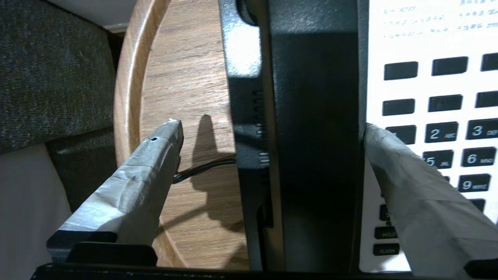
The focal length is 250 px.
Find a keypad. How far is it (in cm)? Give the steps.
Position in the image: (441, 131)
Endpoints: (426, 133), (457, 131)
Apparent size = √((457 − 426)² + (133 − 131)²) = 31 px
Actual size ≈ 1.7 cm
Distance from the camera = focal length × actual size / apparent size = 250 × 1.7 / 31 = 13.7 cm
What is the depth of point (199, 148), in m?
0.188
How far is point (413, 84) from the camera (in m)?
0.141
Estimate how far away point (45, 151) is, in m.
0.456
